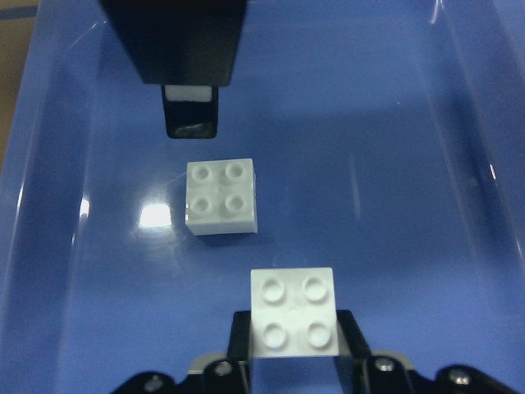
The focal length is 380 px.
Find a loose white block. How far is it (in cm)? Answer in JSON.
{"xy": [221, 194], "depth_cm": 17.6}
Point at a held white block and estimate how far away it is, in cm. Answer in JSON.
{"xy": [292, 308], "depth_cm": 14.1}
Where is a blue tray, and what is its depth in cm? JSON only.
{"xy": [394, 164], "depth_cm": 20.1}
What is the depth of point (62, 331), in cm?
17.8
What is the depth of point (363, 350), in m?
0.12
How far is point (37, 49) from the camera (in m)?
0.21
